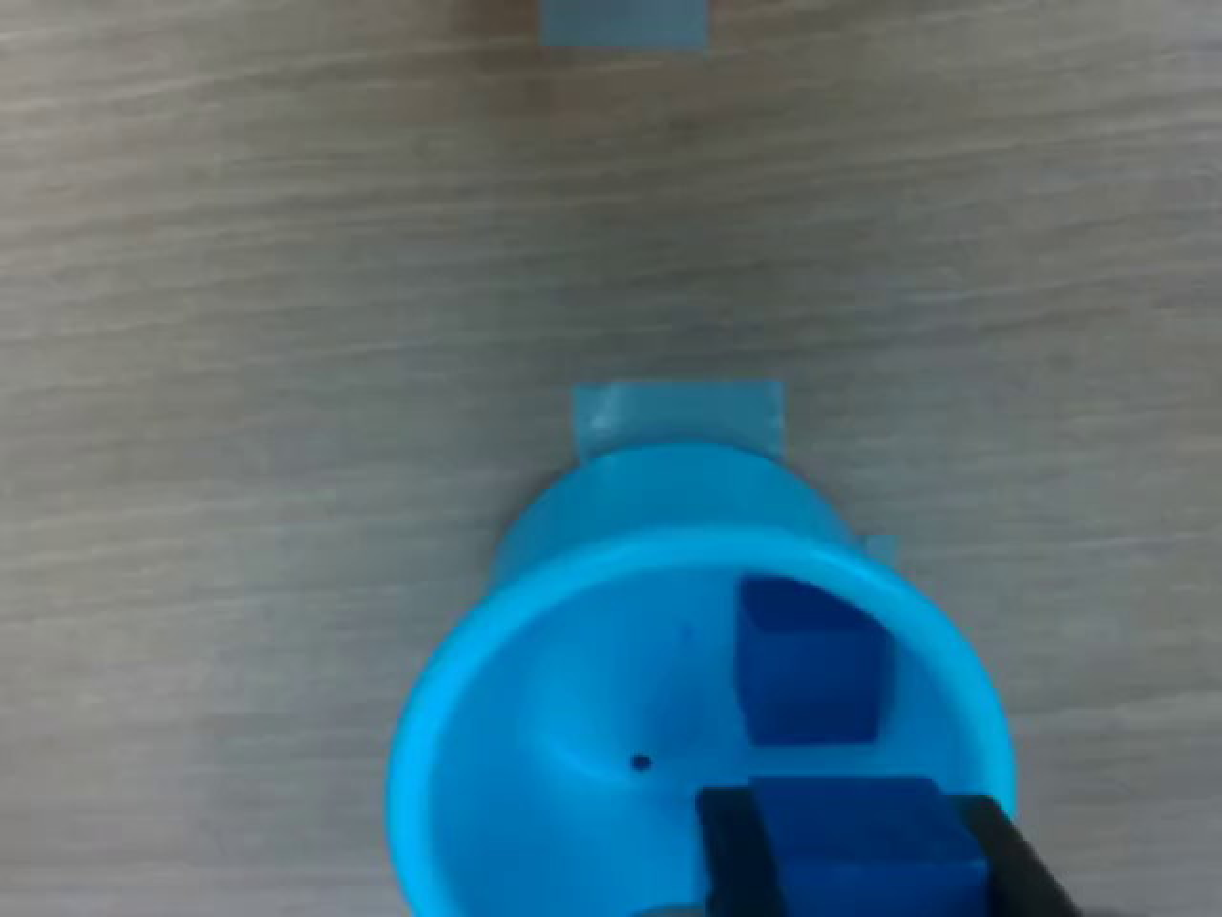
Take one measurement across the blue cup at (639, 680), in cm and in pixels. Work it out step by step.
Actual size ~ 8.4 cm
Edge pixels: (391, 753), (921, 598)
Size in the image = sqrt((921 - 391)**2 + (753 - 598)**2) = 552 px
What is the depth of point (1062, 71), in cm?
22.4
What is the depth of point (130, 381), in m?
0.24
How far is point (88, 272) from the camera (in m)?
0.24
